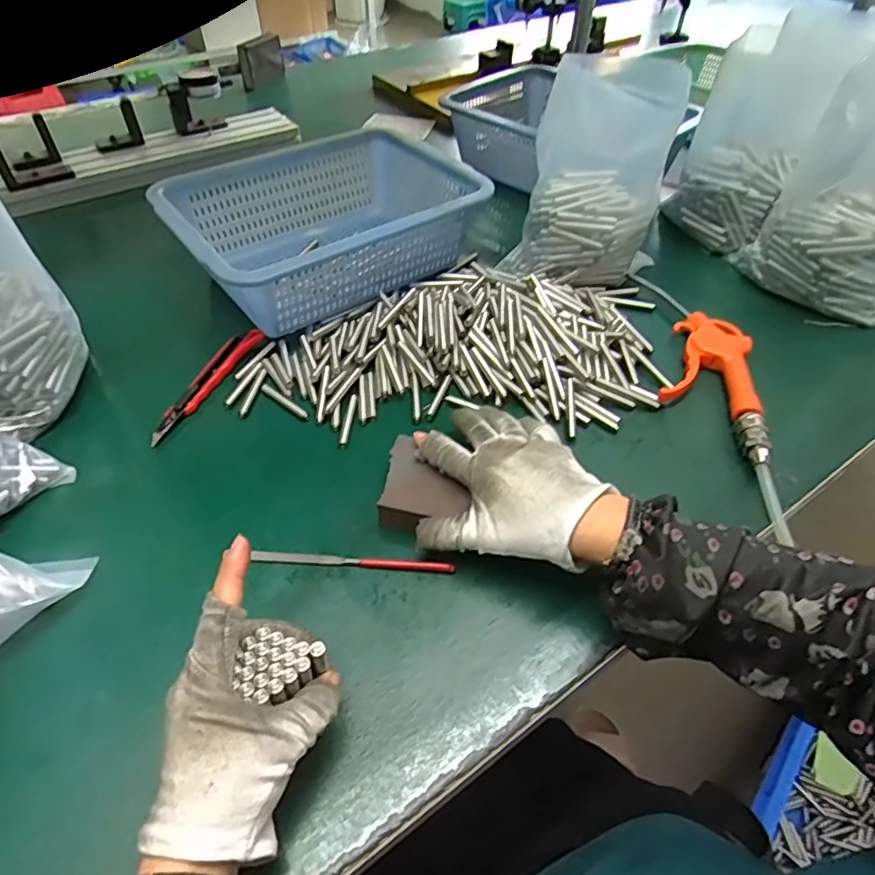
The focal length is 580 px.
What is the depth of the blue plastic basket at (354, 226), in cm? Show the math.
Edges: (199, 263), (493, 184)
Physical span: about 33.6 cm
Apparent span = sqrt((493 - 199)^2 + (263 - 184)^2) = 304 px
Distance = focal length * physical span / apparent span = 580 * 33.6 / 304 = 64.1 cm
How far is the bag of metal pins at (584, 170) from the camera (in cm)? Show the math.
Edges: (640, 55), (575, 285)
Physical span: about 23.8 cm
Apparent span = sqrt((640 - 575)^2 + (285 - 55)^2) = 239 px
Distance = focal length * physical span / apparent span = 580 * 23.8 / 239 = 57.8 cm
